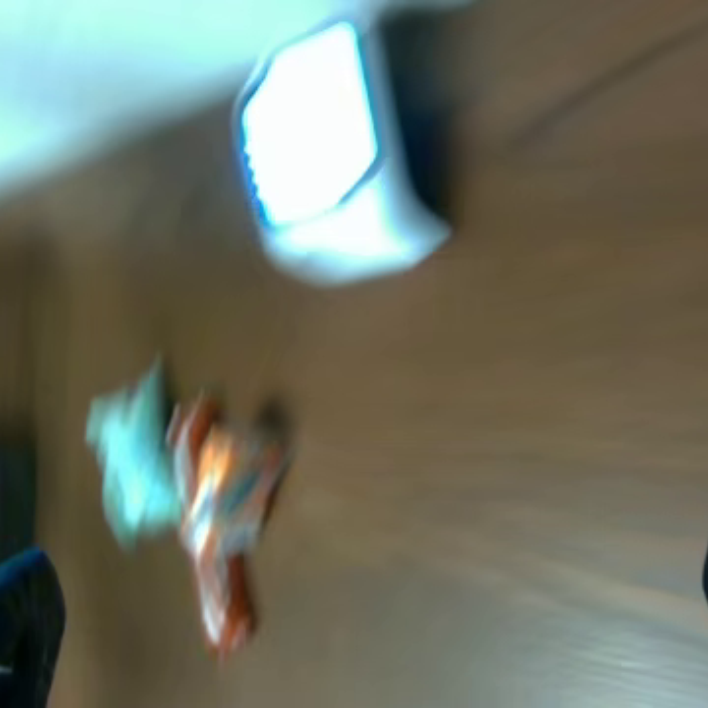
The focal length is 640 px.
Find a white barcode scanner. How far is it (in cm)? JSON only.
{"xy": [351, 229], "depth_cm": 34.5}
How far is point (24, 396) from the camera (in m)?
0.734
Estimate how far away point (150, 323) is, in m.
0.581
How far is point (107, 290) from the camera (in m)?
0.634
